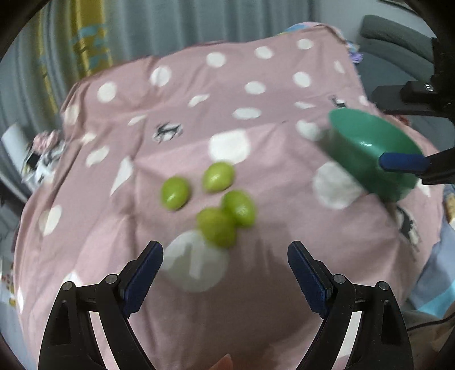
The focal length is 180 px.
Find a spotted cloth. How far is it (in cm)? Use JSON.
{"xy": [146, 121], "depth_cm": 42.6}
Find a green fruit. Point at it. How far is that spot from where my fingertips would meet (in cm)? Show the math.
Where the fingertips would meet: at (225, 239), depth ≈ 13.1 cm
Green fruit: at (217, 226), depth ≈ 16.3 cm
Forward = object depth - fingertip depth = 16.3 - 13.1 = 3.2 cm
Right of the fingertips ≈ -0.8 cm
Down from the fingertips ≈ -0.4 cm
Total distance = sqrt(forward^2 + right^2 + down^2) = sqrt(3.2^2 + (-0.8)^2 + (-0.4)^2) = 3.3 cm
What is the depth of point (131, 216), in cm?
18.1
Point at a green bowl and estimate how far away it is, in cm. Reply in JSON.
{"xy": [357, 138], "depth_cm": 27.8}
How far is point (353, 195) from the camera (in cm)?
17.4
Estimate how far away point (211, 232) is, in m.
0.160
